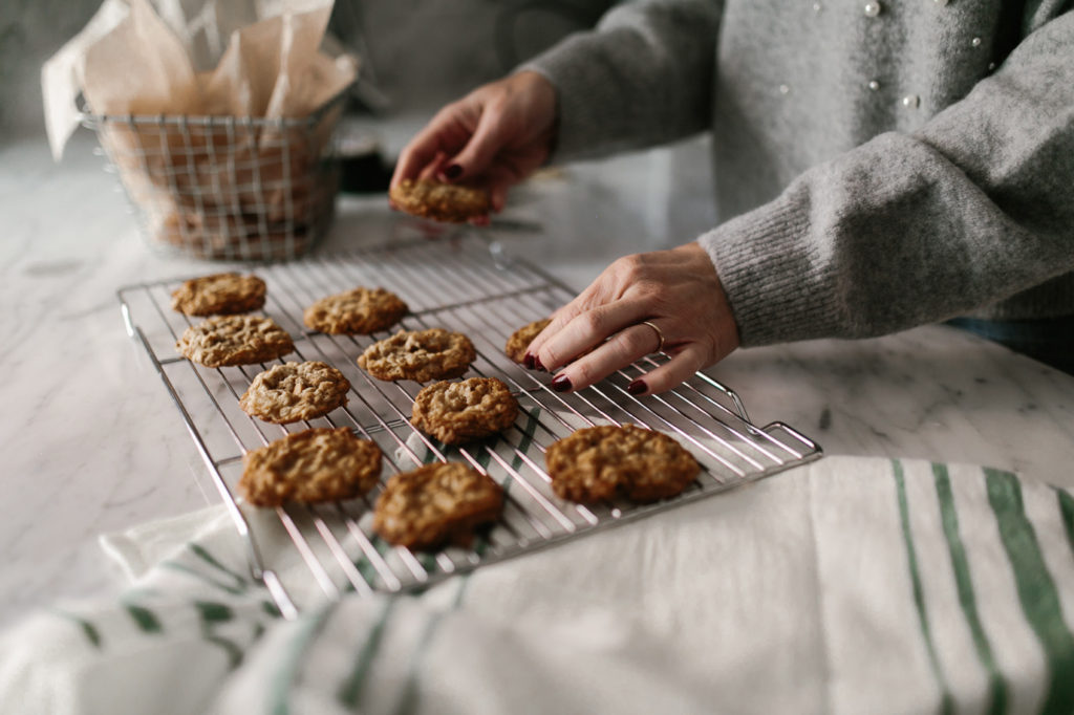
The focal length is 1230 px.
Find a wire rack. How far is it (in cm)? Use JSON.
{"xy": [383, 419], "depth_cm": 73.2}
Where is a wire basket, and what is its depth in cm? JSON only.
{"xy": [227, 180], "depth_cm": 95.7}
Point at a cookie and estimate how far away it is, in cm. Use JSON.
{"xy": [619, 464], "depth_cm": 64.0}
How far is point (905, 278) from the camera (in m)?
0.736
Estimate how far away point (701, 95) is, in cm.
107.2
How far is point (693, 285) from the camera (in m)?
0.746
